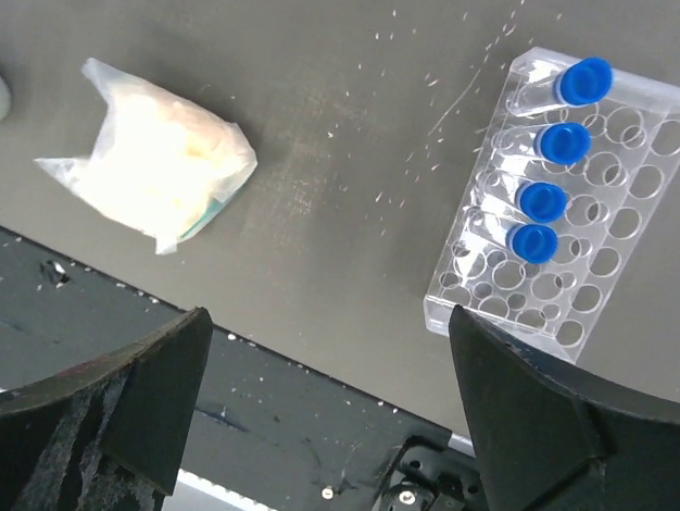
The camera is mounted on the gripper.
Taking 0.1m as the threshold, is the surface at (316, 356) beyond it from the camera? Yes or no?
yes
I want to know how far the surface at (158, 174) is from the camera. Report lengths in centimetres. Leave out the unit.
20.8
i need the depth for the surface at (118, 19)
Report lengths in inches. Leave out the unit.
8.7
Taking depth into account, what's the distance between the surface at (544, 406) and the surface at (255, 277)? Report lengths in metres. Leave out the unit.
0.193
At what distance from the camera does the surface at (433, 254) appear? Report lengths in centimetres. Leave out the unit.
23.6
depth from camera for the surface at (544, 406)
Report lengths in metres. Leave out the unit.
0.084
